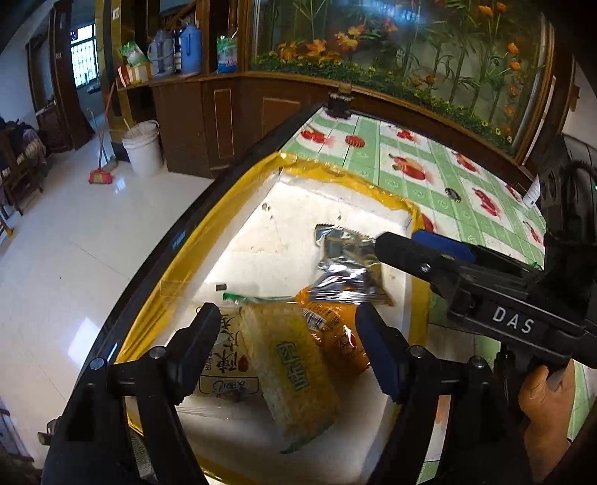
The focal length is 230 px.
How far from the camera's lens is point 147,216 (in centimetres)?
127.3

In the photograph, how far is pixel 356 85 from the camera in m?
0.980

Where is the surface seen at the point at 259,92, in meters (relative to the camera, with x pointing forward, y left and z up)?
(1.121, 0.162, 0.884)

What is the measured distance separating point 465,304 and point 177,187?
5.509ft

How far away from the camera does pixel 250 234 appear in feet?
0.756

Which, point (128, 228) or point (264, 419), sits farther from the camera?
point (128, 228)

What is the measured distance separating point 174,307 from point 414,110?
1.318 meters

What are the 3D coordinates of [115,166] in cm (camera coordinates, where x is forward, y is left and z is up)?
(164.4, 162.6, 73.9)

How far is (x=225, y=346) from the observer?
122mm

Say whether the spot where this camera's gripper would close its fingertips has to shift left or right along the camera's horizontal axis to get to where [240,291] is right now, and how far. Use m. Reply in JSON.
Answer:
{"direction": "left", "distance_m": 0.040}

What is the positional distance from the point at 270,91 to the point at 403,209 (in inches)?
47.98

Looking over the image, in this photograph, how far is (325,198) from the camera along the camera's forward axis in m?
0.276

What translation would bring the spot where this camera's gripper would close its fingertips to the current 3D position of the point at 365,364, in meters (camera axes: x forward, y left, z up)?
(0.009, -0.055, -0.049)

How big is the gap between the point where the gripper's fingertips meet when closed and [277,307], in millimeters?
17

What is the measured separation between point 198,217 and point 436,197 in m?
0.366

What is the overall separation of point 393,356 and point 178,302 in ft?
0.495

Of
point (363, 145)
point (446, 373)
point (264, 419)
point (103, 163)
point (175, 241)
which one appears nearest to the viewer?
point (446, 373)

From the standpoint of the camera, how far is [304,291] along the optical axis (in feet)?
0.606

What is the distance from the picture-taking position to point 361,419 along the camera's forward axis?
127 mm

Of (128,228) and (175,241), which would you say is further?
(128,228)

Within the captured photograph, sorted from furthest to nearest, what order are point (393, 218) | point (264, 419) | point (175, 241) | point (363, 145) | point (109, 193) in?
point (109, 193), point (363, 145), point (393, 218), point (175, 241), point (264, 419)

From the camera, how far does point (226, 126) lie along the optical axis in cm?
129.2

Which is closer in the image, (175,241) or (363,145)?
(175,241)

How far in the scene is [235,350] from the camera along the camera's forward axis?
12.4 centimetres

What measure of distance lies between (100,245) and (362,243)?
5.030ft

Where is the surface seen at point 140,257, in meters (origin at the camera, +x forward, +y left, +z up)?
(1.080, 0.804, -0.072)

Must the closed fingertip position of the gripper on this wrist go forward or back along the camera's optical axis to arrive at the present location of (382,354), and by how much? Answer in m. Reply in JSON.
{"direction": "back", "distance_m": 0.053}
